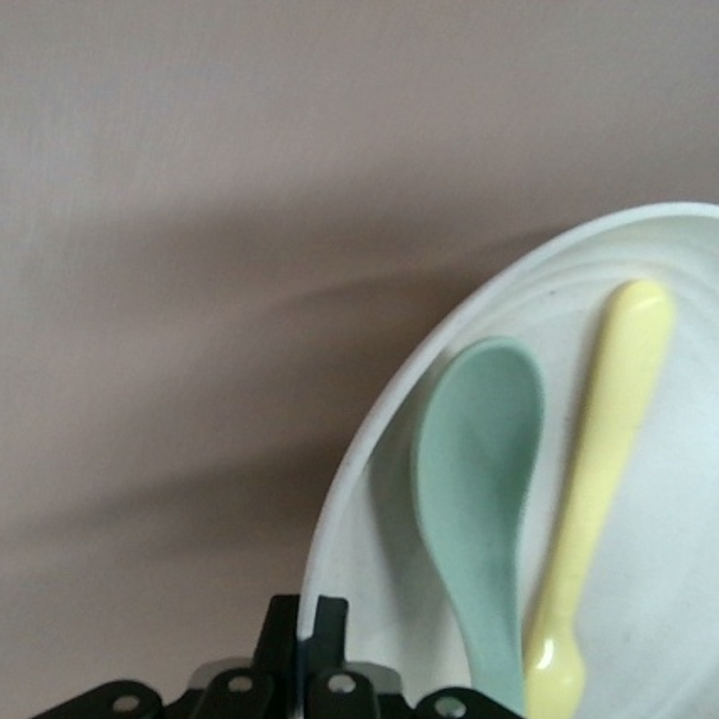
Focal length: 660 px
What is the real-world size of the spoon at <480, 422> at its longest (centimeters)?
8.3
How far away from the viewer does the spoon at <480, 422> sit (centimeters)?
17.4
